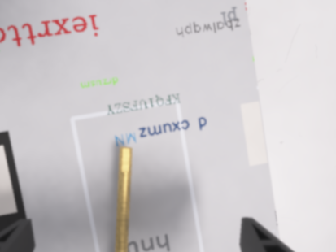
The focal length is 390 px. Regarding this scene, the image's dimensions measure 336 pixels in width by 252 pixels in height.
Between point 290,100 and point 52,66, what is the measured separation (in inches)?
4.78

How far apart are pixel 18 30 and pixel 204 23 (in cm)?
7.8

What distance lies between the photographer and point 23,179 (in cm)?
16.2

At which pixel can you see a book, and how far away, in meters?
(59, 128), 0.164 meters

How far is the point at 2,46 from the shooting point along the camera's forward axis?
0.160m

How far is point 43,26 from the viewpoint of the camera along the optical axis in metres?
0.162

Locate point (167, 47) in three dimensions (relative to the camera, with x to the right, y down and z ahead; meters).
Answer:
(0.000, -0.034, 0.170)

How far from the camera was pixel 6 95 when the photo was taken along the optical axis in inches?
6.32

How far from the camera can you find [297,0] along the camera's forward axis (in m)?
0.204

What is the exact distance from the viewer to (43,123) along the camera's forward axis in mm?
163

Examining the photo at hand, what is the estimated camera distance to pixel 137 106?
0.169 m

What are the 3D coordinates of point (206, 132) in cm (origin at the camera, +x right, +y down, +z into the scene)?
(1.7, 0.3, 17.4)

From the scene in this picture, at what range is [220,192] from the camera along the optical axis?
17.5cm
